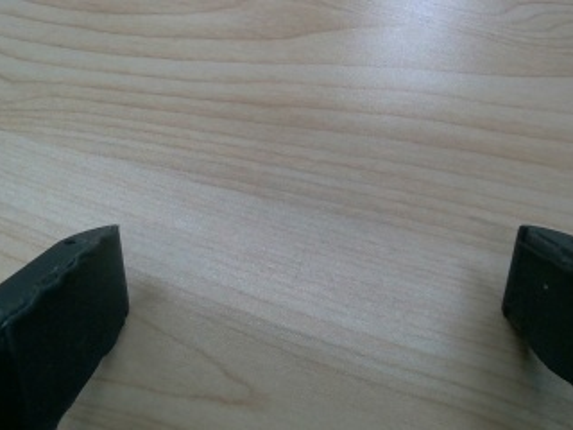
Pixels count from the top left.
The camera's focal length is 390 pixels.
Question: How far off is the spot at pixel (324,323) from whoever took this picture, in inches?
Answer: 4

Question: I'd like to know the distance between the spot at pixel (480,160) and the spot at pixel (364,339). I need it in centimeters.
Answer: 7

